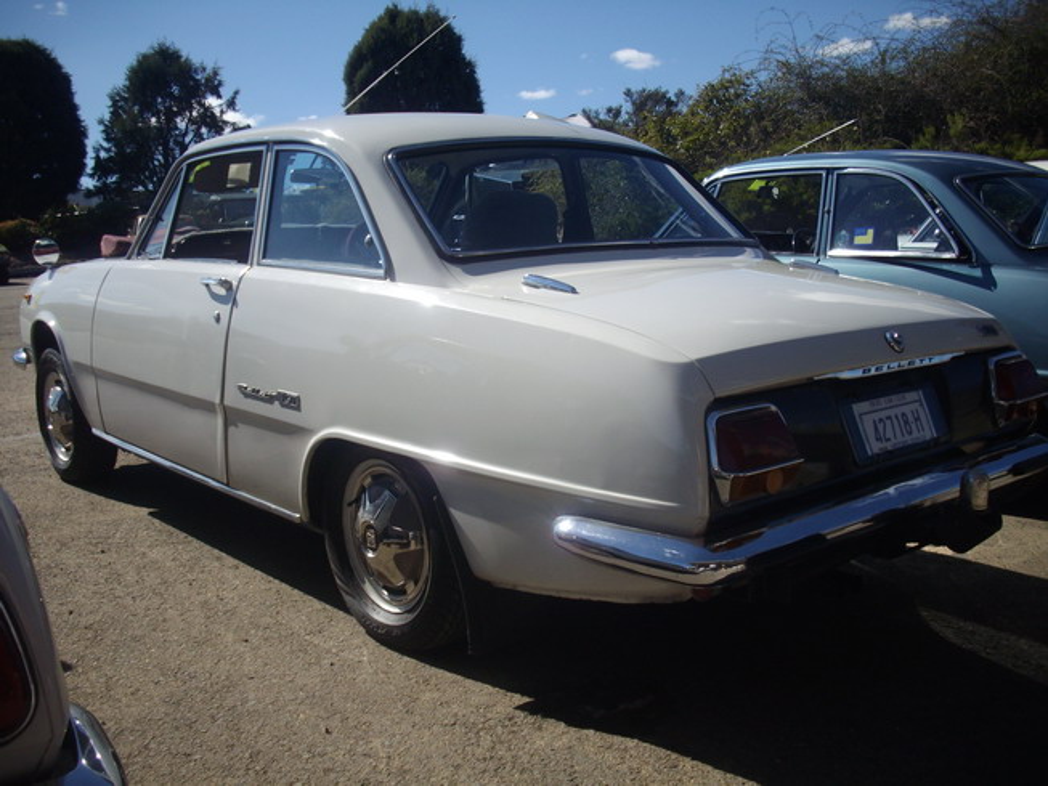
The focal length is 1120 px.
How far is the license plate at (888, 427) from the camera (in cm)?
236.9
